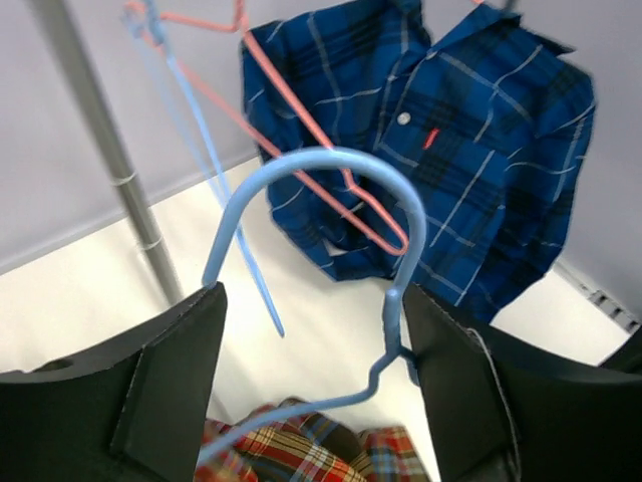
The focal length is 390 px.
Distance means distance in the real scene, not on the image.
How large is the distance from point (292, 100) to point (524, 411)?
0.442 m

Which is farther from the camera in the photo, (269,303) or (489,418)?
(269,303)

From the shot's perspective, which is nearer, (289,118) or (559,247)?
(289,118)

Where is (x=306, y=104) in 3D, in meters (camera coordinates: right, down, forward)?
(-0.020, -0.176, 0.491)

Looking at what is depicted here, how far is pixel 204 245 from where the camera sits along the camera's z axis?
28.16 inches

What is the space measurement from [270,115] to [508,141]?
0.300 meters

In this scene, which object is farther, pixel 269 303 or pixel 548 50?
pixel 269 303

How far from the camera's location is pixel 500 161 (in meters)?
0.471

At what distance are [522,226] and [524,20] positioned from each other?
338 millimetres

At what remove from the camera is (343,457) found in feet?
1.488

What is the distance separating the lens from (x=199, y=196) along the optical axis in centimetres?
77.9

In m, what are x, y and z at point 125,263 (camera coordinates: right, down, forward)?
(-0.347, 0.033, 0.686)

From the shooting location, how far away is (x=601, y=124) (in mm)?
603

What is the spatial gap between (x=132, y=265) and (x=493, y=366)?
70.8cm

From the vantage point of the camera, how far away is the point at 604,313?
0.674 meters

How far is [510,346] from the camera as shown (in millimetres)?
88

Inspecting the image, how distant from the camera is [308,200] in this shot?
1.779ft
